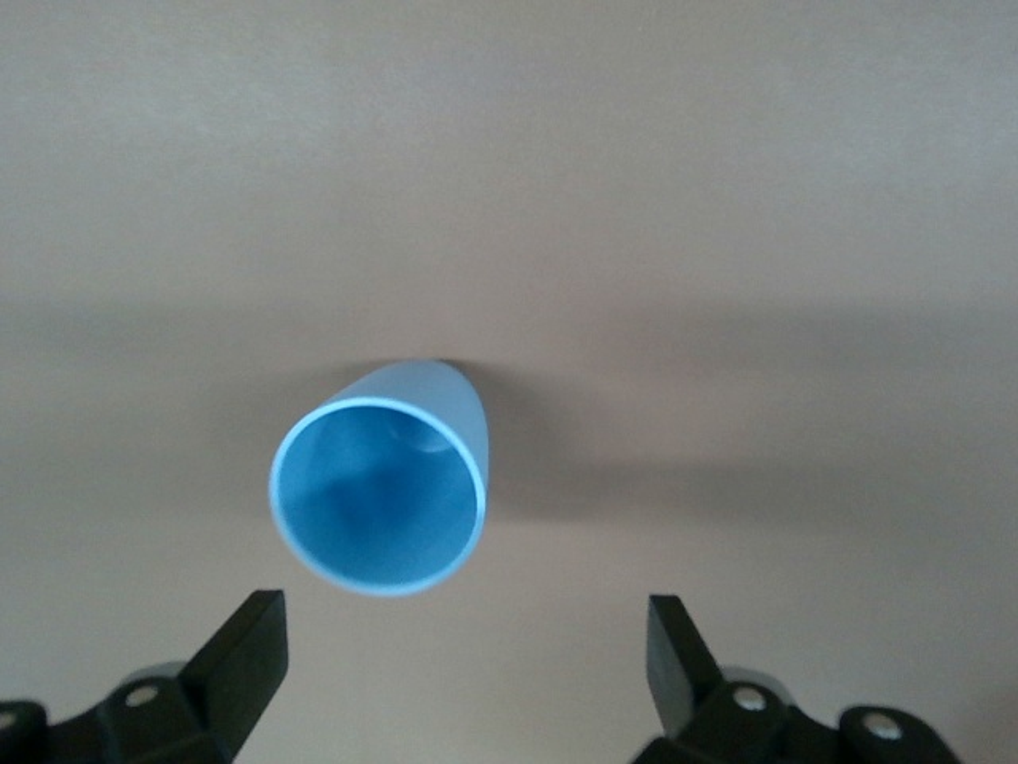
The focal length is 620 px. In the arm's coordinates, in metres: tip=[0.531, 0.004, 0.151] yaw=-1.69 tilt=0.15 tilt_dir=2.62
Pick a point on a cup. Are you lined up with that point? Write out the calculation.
Cup: pixel (379, 473)
Spot straight below the gripper: (506, 422)
Gap right in the image ≈ -0.060 m
Gap up in the image ≈ -0.017 m
Image right, in the arm's axes = (cos(yaw), sin(yaw)) = (cos(-1.69), sin(-1.69)) = (-0.119, -0.993)
Image up, in the arm's axes = (-sin(yaw), cos(yaw)) = (0.993, -0.119)
Move = gap right × image right + gap up × image up = -0.060 × (-0.119, -0.993) + (-0.017) × (0.993, -0.119) = (-0.010, 0.062) m
Goal = tip + move = (0.531, 0.004) + (-0.010, 0.062) = (0.521, 0.066) m
Distance to move = √((-0.010)² + 0.062²) = 0.063 m
Lined up (within 0.02 m)? 0.063 ≥ 0.02, so no
